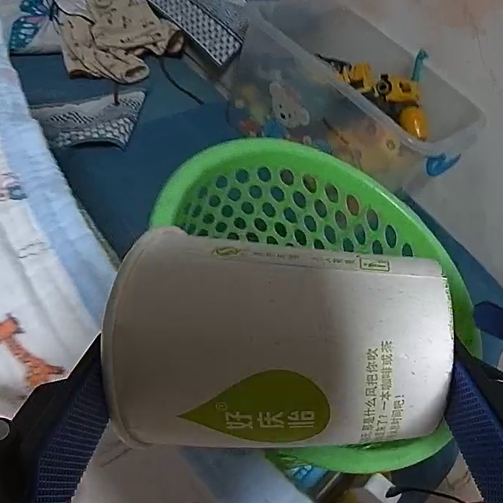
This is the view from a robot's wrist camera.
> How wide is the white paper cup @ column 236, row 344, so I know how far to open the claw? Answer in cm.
Approx. 4.8cm.
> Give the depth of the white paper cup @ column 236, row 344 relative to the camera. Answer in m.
Approx. 0.096m.
